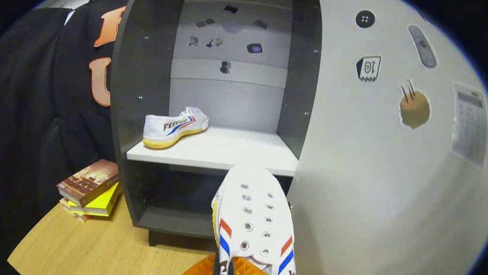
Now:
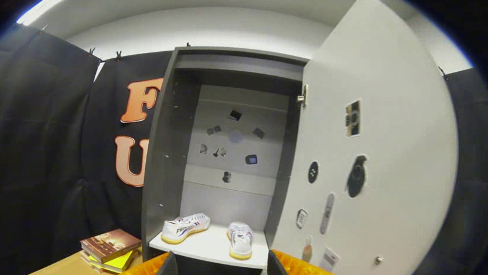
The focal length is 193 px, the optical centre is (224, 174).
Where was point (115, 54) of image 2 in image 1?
[87, 0]
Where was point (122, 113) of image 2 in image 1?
[95, 39]
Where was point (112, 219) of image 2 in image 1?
[96, 153]
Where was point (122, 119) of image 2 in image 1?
[95, 44]
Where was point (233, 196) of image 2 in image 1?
[236, 89]
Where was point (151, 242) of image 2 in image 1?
[129, 153]
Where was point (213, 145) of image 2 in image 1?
[205, 36]
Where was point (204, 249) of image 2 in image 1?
[206, 155]
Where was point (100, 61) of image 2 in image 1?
[71, 10]
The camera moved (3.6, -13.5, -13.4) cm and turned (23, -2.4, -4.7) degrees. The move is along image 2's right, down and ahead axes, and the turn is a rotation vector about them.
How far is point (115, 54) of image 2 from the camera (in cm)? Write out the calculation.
Same point in image 1: (87, 0)
Lens distortion: too large to triangulate
Depth: about 95.8 cm
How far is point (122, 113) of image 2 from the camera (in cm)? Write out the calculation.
Same point in image 1: (95, 39)
Lens distortion: too large to triangulate
Depth: about 91.1 cm
